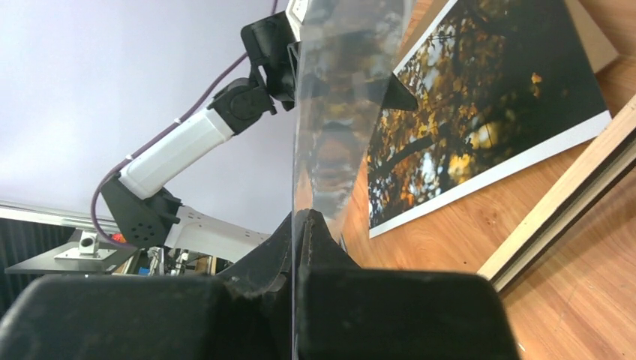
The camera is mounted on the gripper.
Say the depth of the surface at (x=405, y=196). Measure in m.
0.496 m
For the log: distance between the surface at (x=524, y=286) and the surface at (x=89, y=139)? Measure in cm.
88.4 cm
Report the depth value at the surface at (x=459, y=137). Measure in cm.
40.3 cm
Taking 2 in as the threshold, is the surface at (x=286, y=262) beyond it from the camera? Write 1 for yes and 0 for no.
1
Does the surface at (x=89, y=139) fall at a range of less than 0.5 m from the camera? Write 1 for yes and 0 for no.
0
